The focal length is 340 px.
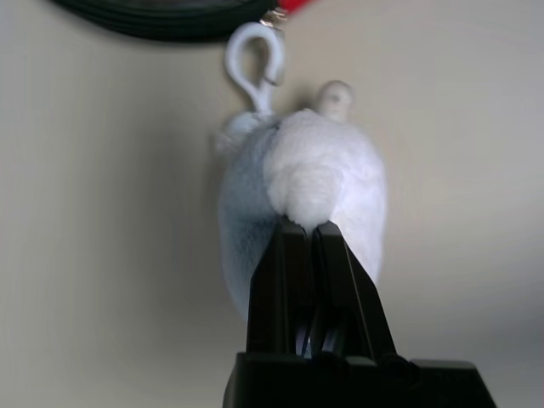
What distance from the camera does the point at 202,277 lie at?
176 mm

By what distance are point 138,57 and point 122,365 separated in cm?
16.2

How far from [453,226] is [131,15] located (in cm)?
18.8

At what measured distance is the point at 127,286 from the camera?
178mm

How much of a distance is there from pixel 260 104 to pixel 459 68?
100 millimetres

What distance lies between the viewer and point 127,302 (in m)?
0.18

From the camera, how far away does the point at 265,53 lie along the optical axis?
159mm

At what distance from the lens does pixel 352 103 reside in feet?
0.53

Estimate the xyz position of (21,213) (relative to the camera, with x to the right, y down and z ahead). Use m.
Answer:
(-0.128, 0.004, 0.172)

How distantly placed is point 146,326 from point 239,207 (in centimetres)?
9.8

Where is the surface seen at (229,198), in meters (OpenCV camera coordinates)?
(-0.017, -0.003, 0.134)

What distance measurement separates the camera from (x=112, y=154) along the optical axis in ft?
0.55

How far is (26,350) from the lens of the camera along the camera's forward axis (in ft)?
0.61

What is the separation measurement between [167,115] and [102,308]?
0.357ft

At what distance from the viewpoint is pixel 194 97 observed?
160 mm

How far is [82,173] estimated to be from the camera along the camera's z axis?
0.17 m

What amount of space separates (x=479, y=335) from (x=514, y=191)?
80 mm

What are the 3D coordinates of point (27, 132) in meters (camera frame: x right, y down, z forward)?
(-0.120, -0.036, 0.164)
